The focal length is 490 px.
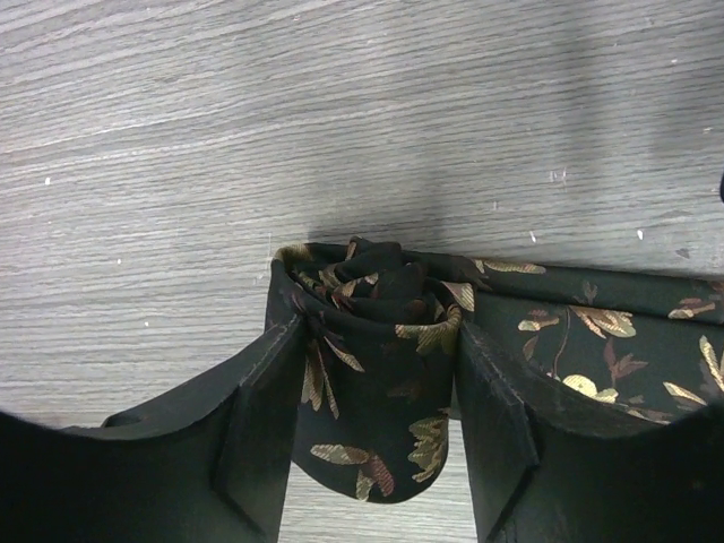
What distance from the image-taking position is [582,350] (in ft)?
0.54

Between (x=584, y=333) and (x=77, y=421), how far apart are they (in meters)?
0.25

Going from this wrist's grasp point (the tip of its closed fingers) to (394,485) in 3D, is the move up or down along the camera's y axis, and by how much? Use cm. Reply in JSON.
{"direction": "down", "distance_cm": 4.0}

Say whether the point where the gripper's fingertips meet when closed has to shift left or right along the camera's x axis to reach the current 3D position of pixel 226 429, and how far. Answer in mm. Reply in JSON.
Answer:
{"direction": "left", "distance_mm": 26}

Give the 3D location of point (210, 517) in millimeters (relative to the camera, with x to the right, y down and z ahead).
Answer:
(-22, 36, 72)

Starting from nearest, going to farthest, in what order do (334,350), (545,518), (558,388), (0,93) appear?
(545,518) → (558,388) → (334,350) → (0,93)

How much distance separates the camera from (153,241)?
21.2 cm

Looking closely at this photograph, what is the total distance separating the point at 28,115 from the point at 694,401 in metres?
0.28

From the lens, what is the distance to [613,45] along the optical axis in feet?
0.48

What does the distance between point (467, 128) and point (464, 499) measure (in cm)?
15.4

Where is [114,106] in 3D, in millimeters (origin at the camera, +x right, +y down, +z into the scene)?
(-98, -65, 198)

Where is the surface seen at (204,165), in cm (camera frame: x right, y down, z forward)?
(-6.2, -4.2, 19.5)

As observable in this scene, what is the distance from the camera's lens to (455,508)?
21.1cm

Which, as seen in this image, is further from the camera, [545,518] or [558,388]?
[558,388]

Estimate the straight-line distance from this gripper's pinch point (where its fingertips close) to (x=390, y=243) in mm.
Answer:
28

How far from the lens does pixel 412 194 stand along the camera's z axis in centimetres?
17.6

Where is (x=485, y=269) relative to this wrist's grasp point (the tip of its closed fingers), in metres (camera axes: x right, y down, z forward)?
(0.039, -0.019, 0.021)

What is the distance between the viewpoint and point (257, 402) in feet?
0.31

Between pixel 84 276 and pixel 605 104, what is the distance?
0.737 ft

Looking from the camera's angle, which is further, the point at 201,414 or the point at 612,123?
the point at 612,123

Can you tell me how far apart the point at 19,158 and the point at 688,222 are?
0.27 m

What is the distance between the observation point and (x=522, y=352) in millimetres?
169

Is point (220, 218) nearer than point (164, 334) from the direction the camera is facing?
Yes

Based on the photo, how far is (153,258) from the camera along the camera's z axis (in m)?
0.21

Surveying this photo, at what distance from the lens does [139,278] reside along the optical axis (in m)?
0.22

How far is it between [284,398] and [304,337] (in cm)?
2.3

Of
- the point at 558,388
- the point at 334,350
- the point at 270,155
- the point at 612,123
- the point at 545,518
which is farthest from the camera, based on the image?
the point at 270,155
